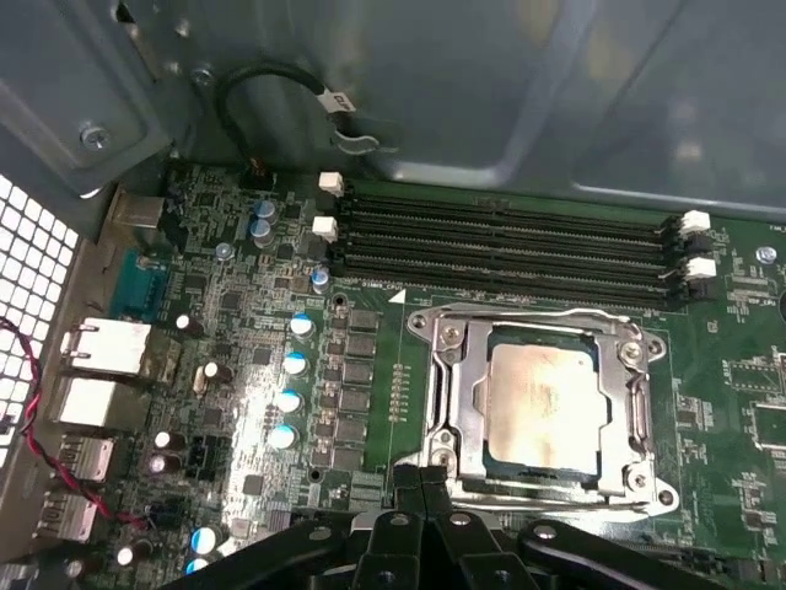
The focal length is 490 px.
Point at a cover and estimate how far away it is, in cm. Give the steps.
Position in the image: (447, 412)
Opposite edges: (537, 511), (545, 311)
Size in the image = sqrt((545 - 537)^2 + (511 - 311)^2) = 200 px
Real size ≈ 7.4 cm
Depth = focal length * real size / size in the image = 490 * 7.4 / 200 = 18.1 cm
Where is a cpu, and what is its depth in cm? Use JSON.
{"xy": [542, 396], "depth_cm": 17.7}
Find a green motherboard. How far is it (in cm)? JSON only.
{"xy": [246, 369], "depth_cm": 18.5}
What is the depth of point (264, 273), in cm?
19.7
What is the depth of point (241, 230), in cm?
20.3
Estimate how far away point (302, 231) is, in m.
0.204
